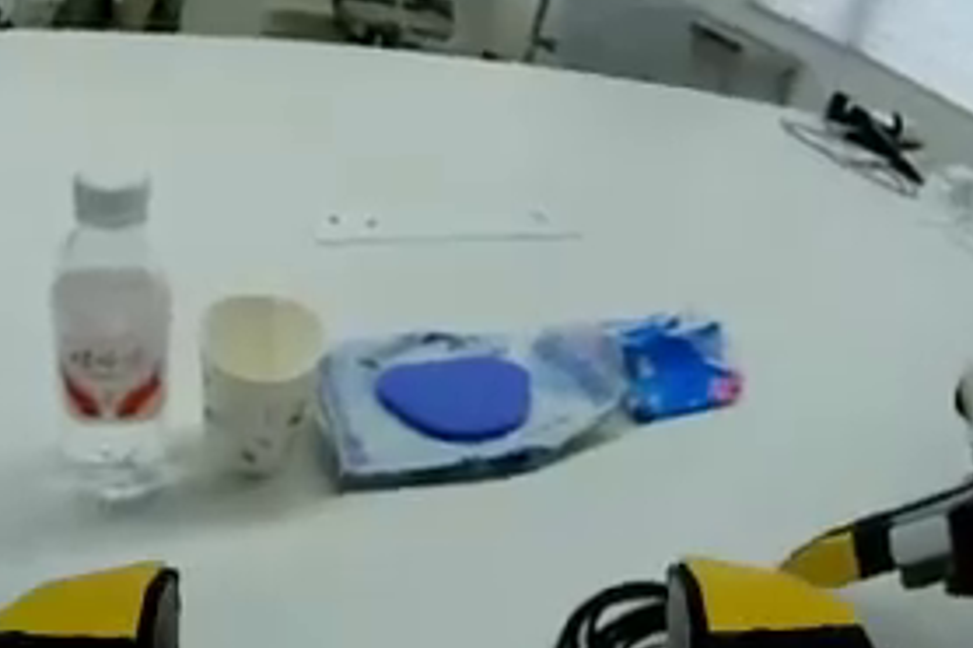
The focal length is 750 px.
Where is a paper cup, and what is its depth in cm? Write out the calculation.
Location: (264, 341)
Opposite edges: (260, 295), (260, 474)
Apparent size = 474 - 295 = 179 px
True size: about 9.8 cm
Depth = focal length * true size / apparent size = 750 * 9.8 / 179 = 41.1 cm
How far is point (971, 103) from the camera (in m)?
2.08
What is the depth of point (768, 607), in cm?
8.8
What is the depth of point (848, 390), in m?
0.62
